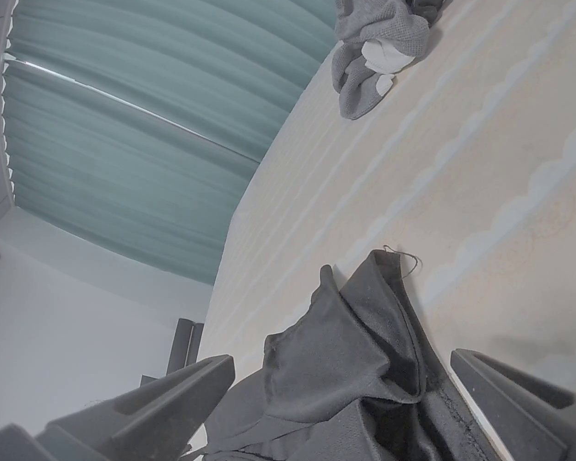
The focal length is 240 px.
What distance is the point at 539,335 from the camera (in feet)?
0.196

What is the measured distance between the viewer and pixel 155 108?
4.684ft

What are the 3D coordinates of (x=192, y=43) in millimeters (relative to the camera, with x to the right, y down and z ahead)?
(-601, -1072, 1172)

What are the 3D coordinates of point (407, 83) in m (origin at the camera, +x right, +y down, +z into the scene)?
(0.132, -0.174, 0.231)

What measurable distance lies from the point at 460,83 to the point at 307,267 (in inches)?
9.95

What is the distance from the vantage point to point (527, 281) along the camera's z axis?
0.073m

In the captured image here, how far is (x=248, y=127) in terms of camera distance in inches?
60.15

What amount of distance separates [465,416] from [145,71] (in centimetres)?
189.0

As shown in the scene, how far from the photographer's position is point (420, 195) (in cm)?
15.9

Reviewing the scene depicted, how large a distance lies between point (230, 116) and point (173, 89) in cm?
40.7

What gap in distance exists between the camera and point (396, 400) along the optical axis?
0.292 feet

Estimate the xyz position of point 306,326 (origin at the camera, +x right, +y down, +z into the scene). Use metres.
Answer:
(0.015, 0.088, 0.210)

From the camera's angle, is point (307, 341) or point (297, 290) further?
point (297, 290)

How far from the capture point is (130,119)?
57.60 inches

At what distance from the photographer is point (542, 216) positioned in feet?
0.241

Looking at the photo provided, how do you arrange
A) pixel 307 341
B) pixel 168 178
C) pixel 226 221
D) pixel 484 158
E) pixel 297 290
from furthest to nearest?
pixel 226 221
pixel 168 178
pixel 297 290
pixel 307 341
pixel 484 158

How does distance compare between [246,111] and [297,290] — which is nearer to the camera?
[297,290]

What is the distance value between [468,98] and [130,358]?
112.73 inches

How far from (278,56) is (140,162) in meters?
1.239

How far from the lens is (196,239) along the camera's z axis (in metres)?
2.205

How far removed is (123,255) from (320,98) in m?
2.610

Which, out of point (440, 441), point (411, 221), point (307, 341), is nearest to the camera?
point (440, 441)

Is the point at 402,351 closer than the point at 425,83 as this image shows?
Yes
